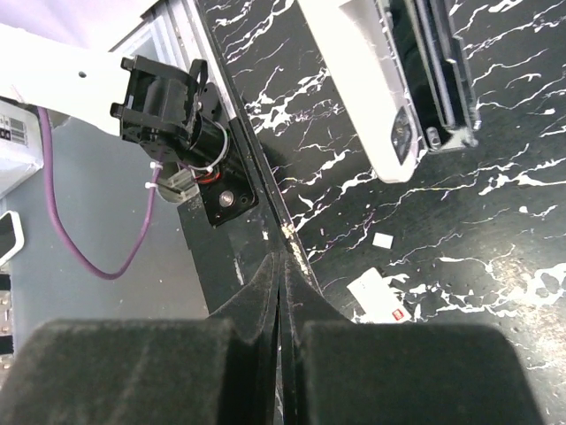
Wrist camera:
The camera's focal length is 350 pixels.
Query: Camera distance of pixel (x=329, y=216)?
Result: approx. 36.8 cm
Query: which is nearer, pixel (x=236, y=133) or pixel (x=472, y=149)
Result: pixel (x=472, y=149)
Query: distance pixel (x=329, y=216) and pixel (x=472, y=149)
Result: approx. 15.0 cm
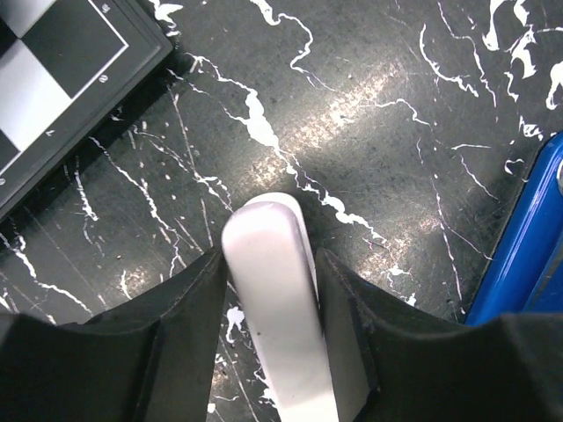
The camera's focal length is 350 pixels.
Query: Camera distance of pixel (x=234, y=331)?
Result: approx. 18.2 cm
Query: distance pixel (x=266, y=253) and pixel (x=120, y=141)
Result: approx. 10.2 cm
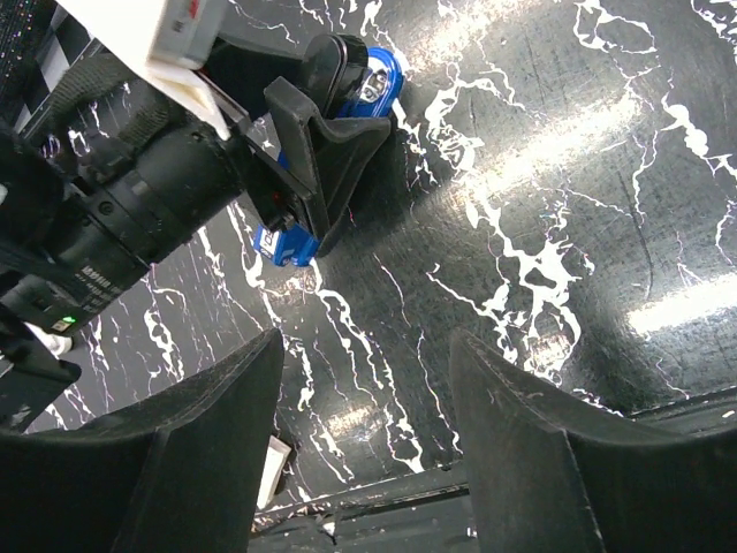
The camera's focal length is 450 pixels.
Query: Camera distance of pixel (x=288, y=104)?
Result: approx. 17.7 cm
Query: distance pixel (x=410, y=47) and pixel (x=302, y=293)
Result: approx. 18.0 cm
